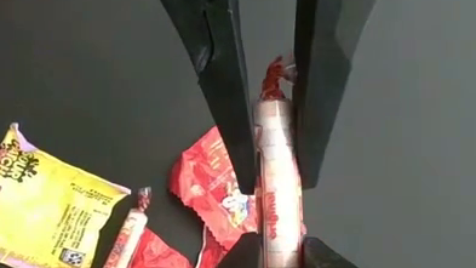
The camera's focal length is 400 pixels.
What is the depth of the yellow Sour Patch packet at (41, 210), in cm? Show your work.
Actual span ≈ 6.2 cm
Edge pixels: (13, 267), (65, 164)
Span in pixels = √((65 − 13)² + (267 − 164)²) = 115 px
Distance = focal length × actual span ÷ span in pixels = 400 × 6.2 ÷ 115 = 21.6 cm
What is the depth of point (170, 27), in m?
0.287
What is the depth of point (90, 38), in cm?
26.4
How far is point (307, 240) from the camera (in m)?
0.101
